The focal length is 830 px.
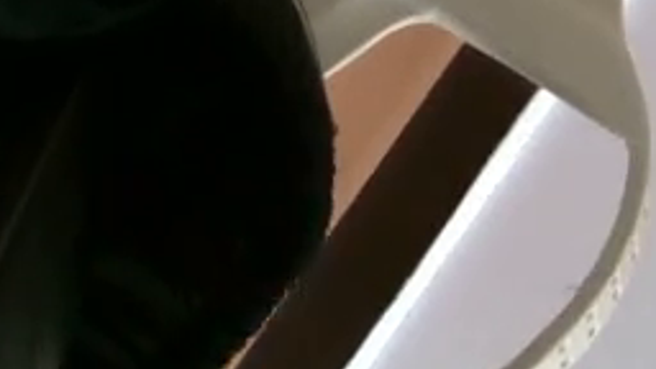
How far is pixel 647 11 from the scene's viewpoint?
0.604 metres

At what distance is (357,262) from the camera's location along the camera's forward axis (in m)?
0.682

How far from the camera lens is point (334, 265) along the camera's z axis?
26.38 inches

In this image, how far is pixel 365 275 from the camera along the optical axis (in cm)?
67.2

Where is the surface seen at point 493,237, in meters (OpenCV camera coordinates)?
(0.123, 0.039, 0.618)

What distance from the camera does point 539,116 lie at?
629 millimetres

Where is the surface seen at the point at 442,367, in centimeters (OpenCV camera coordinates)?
(8.2, 13.0, 60.3)

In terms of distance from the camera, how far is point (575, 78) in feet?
0.720

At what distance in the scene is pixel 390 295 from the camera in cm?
65.2

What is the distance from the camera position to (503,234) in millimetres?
613

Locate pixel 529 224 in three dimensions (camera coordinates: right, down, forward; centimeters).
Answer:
(14.6, 2.9, 60.2)

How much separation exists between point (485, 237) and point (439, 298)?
57 mm

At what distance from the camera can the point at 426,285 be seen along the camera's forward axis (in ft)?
2.094
